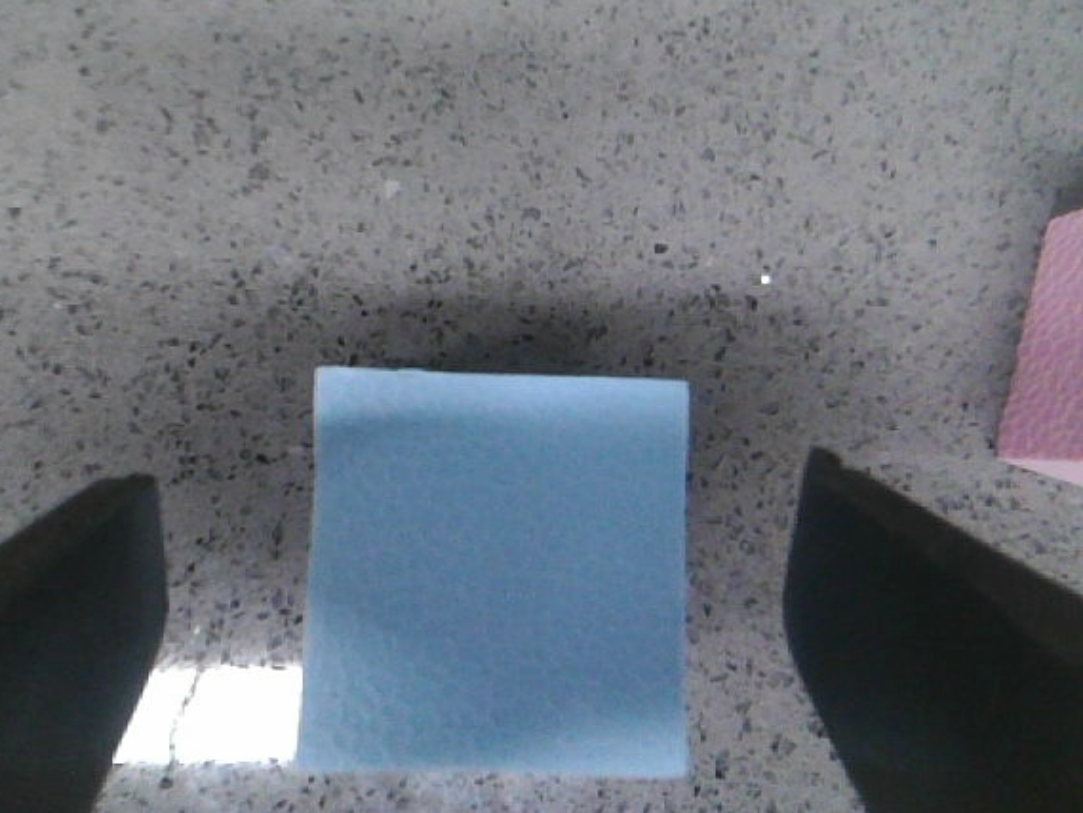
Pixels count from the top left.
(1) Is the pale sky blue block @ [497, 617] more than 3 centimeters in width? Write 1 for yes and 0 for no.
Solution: 1
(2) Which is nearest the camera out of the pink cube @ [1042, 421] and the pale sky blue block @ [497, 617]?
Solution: The pale sky blue block is nearer the lens.
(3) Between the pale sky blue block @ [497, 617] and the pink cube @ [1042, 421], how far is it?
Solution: I'd say 13.8 centimeters.
